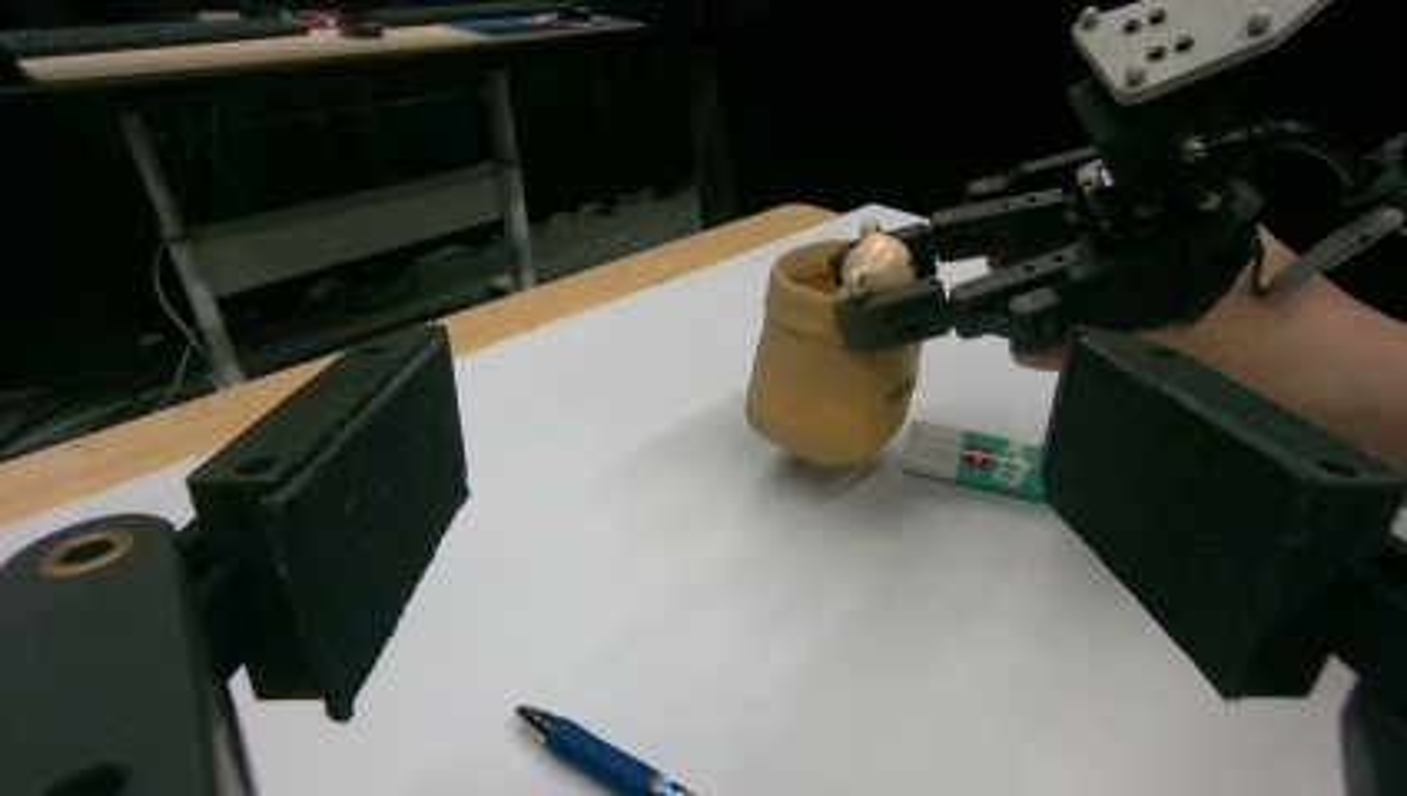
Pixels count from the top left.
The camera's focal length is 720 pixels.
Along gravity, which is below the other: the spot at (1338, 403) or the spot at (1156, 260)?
Of the spot at (1338, 403) and the spot at (1156, 260), the spot at (1338, 403) is lower.
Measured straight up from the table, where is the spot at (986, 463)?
Relative to the table, the height of the spot at (986, 463) is 18 mm.
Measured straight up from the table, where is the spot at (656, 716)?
Measured up from the table, the spot at (656, 716) is at 0 mm.
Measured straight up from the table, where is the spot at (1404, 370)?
Relative to the table, the height of the spot at (1404, 370) is 108 mm.
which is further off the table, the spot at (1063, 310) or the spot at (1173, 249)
Of the spot at (1063, 310) and the spot at (1173, 249), the spot at (1173, 249) is higher.
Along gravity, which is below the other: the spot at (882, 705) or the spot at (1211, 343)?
The one that's lower is the spot at (882, 705).
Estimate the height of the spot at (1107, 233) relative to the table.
The spot at (1107, 233) is 143 mm above the table.
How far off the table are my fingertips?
The tool tip's height over the table is 172 mm.
